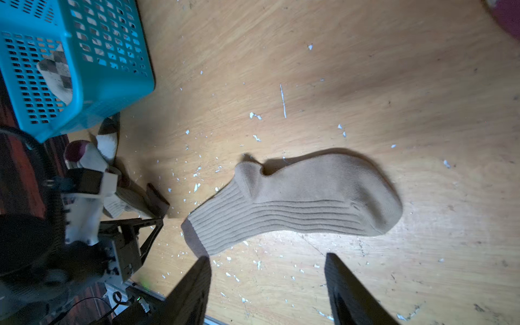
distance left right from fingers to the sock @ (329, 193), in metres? 0.064 to the right
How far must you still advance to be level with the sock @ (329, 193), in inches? 3.3
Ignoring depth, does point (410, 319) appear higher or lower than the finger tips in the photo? lower
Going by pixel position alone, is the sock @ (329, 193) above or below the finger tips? above
